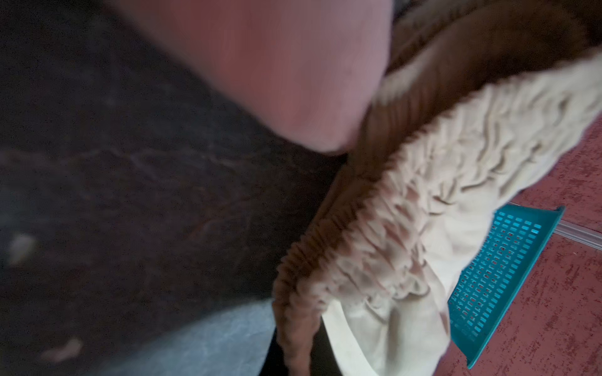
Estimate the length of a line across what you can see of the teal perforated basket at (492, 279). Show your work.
Real size ≈ 30.4 cm
Edges: (455, 344), (532, 208)
Size in the image = √((532 − 455)² + (344 − 208)²) = 156 px
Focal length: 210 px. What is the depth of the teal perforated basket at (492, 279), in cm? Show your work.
Depth = focal length × real size / size in the image = 210 × 30.4 / 156 = 40.9 cm
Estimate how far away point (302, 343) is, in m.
0.07
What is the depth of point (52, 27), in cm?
3.4
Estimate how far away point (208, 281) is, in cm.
7.2
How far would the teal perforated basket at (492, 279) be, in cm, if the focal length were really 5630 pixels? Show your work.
Depth = focal length × real size / size in the image = 5630 × 30.4 / 156 = 1097.1 cm
